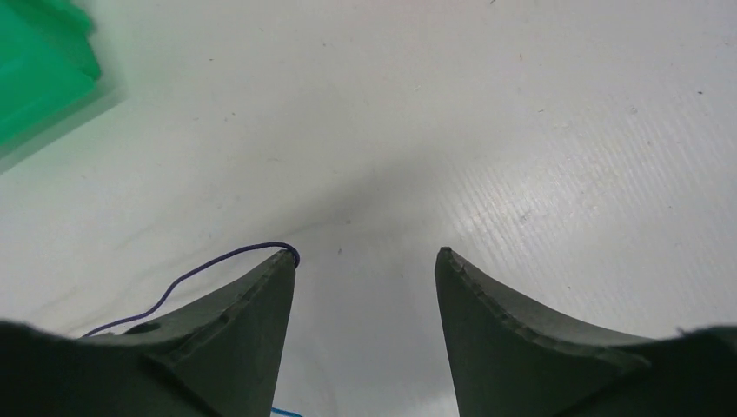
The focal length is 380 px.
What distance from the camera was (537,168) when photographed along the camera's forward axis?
0.19 m

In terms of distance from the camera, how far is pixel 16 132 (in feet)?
0.69

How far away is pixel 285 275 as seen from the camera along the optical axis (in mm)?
130

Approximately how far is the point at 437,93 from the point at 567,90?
6.7 centimetres

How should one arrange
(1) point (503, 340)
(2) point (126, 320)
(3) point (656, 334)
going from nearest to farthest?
1. (1) point (503, 340)
2. (3) point (656, 334)
3. (2) point (126, 320)

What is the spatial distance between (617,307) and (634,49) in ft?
0.43

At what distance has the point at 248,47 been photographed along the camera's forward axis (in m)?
0.22

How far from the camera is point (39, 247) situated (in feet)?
0.77

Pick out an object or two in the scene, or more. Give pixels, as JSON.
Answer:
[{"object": "purple strand", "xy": [222, 257]}]

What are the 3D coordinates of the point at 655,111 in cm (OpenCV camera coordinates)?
(14.7, -4.8, 18.5)

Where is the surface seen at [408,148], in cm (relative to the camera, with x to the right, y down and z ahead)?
(2.4, -3.3, 20.4)

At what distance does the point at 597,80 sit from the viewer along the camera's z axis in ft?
0.62

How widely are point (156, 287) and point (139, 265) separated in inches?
0.69

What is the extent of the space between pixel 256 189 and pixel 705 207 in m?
0.23

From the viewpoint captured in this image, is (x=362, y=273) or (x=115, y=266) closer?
(x=362, y=273)

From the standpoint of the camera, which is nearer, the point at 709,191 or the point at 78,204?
the point at 709,191

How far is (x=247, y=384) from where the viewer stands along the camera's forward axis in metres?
0.09

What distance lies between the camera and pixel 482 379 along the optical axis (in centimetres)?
8.9
